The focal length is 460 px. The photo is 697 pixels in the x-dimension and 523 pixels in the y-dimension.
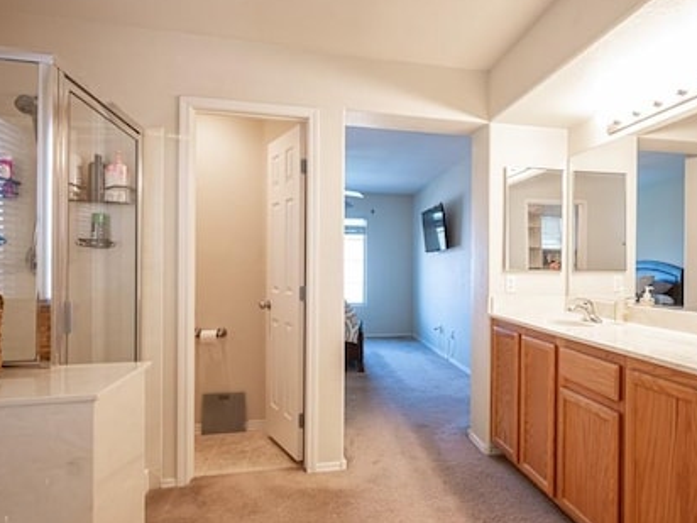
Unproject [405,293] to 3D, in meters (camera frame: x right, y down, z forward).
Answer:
(1.05, 0.57, 8.10)

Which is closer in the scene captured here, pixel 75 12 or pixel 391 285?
pixel 75 12

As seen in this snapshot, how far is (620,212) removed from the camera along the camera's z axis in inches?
101

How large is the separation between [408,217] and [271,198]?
4882mm

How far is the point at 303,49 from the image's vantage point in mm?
2865

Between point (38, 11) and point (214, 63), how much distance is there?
0.84 m

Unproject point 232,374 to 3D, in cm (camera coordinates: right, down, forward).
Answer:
(-83, 86, 367)

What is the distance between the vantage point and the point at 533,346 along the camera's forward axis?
2337mm

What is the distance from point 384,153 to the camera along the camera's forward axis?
526 cm

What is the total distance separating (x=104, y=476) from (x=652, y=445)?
69.7 inches

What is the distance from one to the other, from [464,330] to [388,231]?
3.17 m

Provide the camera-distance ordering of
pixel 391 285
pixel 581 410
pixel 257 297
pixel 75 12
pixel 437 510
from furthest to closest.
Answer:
pixel 391 285 → pixel 257 297 → pixel 75 12 → pixel 437 510 → pixel 581 410

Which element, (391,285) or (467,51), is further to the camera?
(391,285)

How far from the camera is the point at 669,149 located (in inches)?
84.3

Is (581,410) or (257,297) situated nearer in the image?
(581,410)

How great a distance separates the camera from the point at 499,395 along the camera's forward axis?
2.76 m

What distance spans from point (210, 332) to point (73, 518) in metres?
2.08

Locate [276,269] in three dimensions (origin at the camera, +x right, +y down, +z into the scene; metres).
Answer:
(-0.47, 0.06, 3.35)

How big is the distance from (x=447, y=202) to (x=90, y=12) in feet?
14.4

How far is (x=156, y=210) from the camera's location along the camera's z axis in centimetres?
279

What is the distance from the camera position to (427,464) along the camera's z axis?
2.78 meters

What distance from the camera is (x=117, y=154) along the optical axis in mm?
2644

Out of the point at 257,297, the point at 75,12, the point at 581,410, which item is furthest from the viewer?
the point at 257,297
